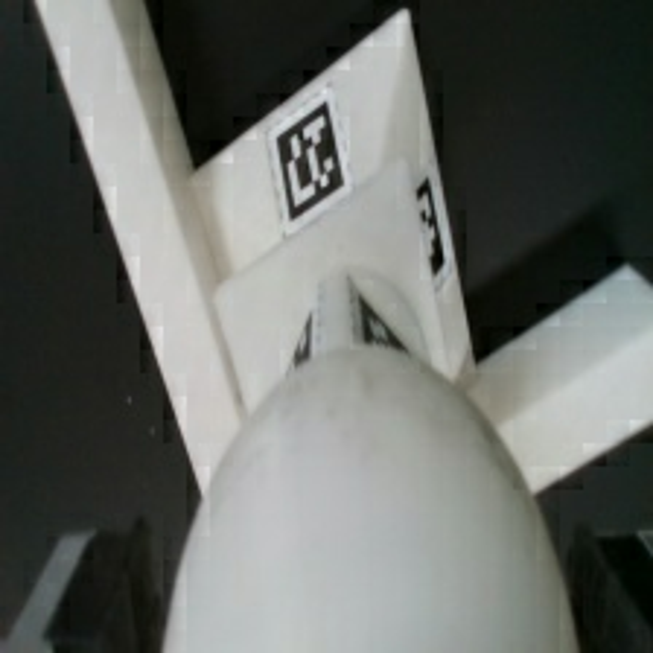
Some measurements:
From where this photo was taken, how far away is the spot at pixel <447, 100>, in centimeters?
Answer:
17.6
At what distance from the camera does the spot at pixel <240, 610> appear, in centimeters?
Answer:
5.1
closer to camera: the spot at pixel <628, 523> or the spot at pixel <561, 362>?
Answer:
spot at pixel <561, 362>
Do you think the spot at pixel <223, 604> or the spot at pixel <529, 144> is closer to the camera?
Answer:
spot at pixel <223, 604>
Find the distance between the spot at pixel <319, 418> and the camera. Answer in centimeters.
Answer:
5.8
